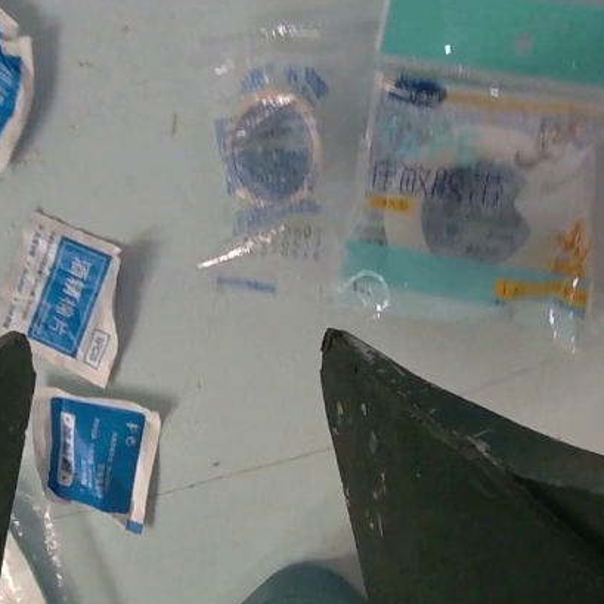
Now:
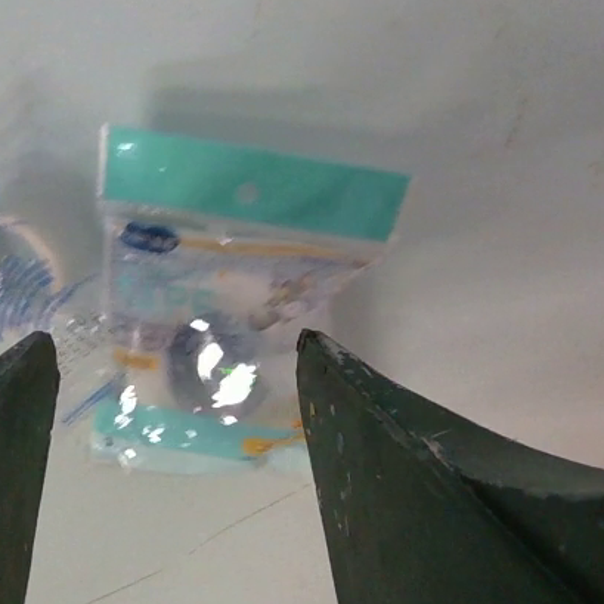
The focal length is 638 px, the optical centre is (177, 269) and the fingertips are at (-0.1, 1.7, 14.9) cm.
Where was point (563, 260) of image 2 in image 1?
out of view
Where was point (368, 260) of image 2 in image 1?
out of view
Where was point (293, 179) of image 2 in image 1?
[571, 29]
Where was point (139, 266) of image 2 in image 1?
[405, 117]
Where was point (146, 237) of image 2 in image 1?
[414, 91]
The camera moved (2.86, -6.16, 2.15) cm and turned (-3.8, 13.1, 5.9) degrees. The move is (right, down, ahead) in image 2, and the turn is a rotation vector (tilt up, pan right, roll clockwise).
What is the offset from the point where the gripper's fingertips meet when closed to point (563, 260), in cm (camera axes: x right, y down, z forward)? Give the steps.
In image 1: out of view, so can't triangulate
Depth ~ 18.6 cm
Right of the camera ~ 11.4 cm
Down from the camera ~ -0.3 cm
From the fingertips = (right, down, depth) - fingertips = (11.4, -0.3, 18.6) - (-0.1, 1.7, 14.9) = (11.5, -2.0, 3.7) cm
If I closed now, would that point be between the fingertips? no
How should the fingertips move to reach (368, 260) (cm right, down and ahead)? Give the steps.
In image 1: out of view, so can't triangulate
Depth ~ 16.7 cm
Right of the camera = (x - centre x) * depth / focal length = (368 - 177) * 16.7 / 638 = 5.0 cm
Down from the camera = (y - centre y) * depth / focal length = (260 - 269) * 16.7 / 638 = -0.2 cm
From the fingertips = (right, down, depth) - fingertips = (5.0, -0.2, 16.7) - (-0.1, 1.7, 14.9) = (5.1, -1.9, 1.8) cm
If I closed now, would that point be between the fingertips? no
